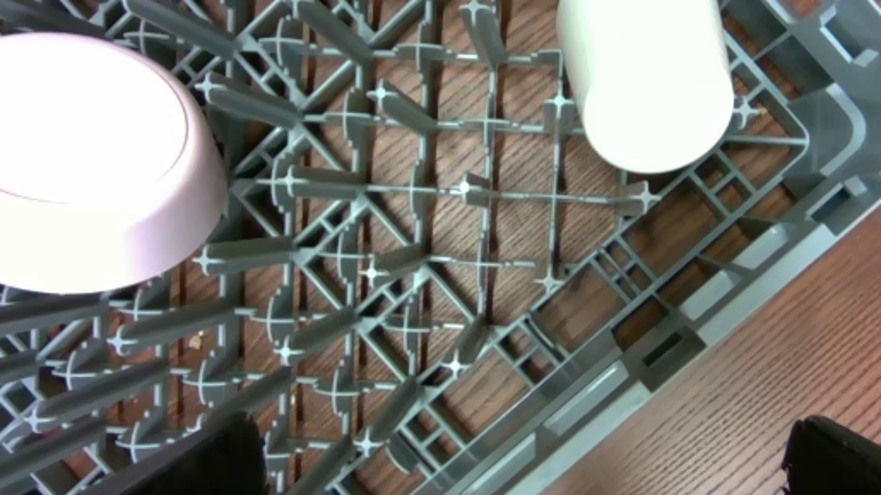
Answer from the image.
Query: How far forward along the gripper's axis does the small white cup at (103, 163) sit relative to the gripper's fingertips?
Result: The fingertips would draw even with the small white cup at (103, 163) after a forward move of 149 mm.
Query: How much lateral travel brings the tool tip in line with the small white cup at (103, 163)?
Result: To line the gripper up with the small white cup at (103, 163), it needs to move 177 mm to the left.
